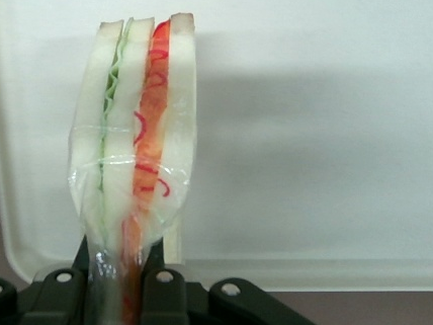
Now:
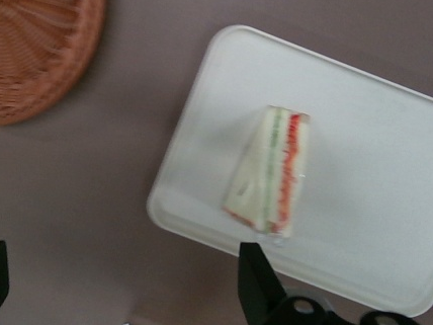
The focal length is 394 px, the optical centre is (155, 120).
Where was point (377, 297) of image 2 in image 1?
out of view
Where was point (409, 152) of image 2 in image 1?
out of view
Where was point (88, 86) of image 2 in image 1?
out of view
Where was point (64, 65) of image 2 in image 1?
out of view
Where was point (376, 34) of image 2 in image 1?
out of view
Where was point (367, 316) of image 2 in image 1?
on the gripper
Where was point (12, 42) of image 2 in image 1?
out of view
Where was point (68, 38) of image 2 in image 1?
out of view
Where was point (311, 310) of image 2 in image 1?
on the gripper
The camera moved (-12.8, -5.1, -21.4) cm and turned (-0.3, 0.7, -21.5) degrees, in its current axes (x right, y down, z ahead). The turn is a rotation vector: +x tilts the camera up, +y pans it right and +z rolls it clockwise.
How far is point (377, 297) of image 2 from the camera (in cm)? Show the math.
In image 1: out of view, so can't triangulate
Estimated depth ≈ 49.7 cm
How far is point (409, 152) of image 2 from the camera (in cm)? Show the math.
In image 1: out of view, so can't triangulate
Estimated depth ≈ 44.7 cm
